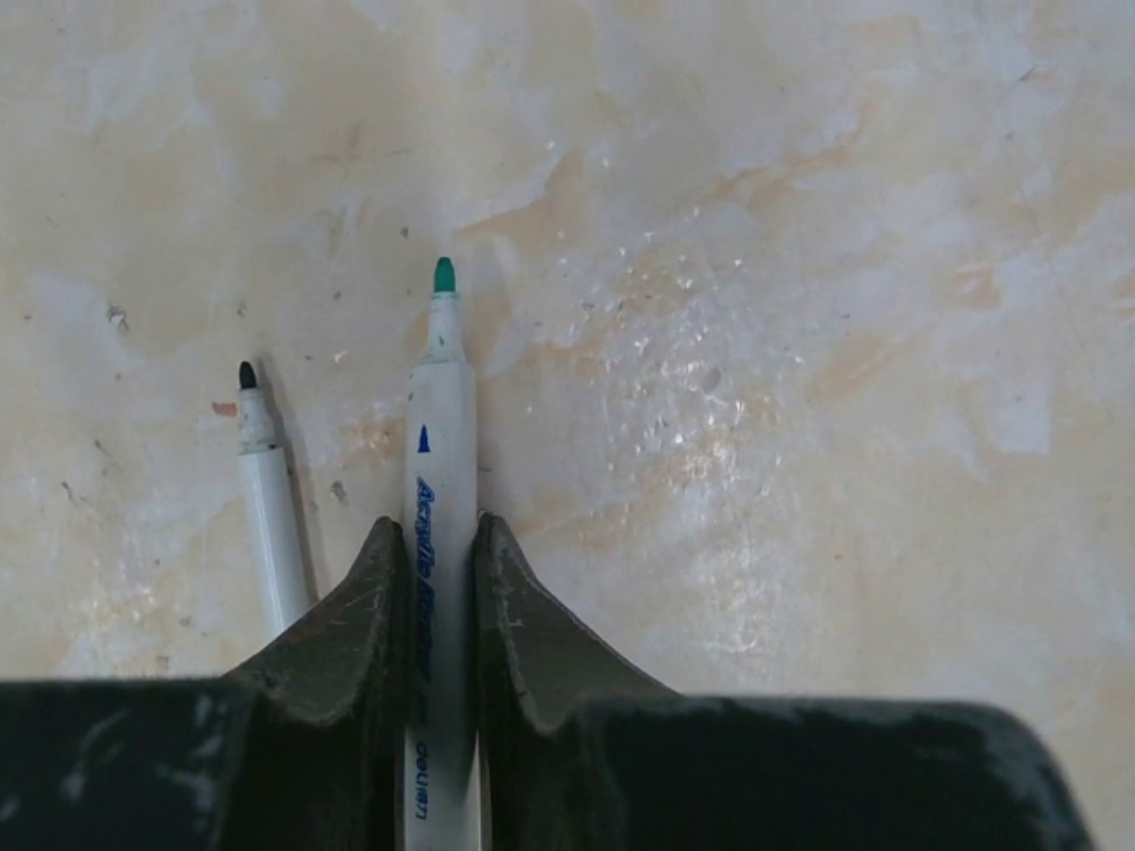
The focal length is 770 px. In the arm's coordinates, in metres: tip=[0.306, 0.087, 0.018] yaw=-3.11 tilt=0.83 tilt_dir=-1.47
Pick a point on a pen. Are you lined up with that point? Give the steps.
Pen: at (424, 509)
Going straight down, the gripper lands at: (449, 536)
Offset right in the image ≈ -0.003 m
Offset up in the image ≈ 0.008 m
Image right, in the arm's axes = (cos(yaw), sin(yaw)) = (cos(-3.11), sin(-3.11)) = (-1.000, -0.032)
Image up, in the arm's axes = (-sin(yaw), cos(yaw)) = (0.032, -1.000)
Move = offset right × image right + offset up × image up = -0.003 × (-1.000, -0.032) + 0.008 × (0.032, -1.000) = (0.003, -0.008) m
Goal = tip + move = (0.306, 0.087) + (0.003, -0.008) = (0.309, 0.079) m
Distance to move = √(0.003² + (-0.008)²) = 0.009 m
Lined up (within 0.02 m)? 0.009 < 0.02, so yes
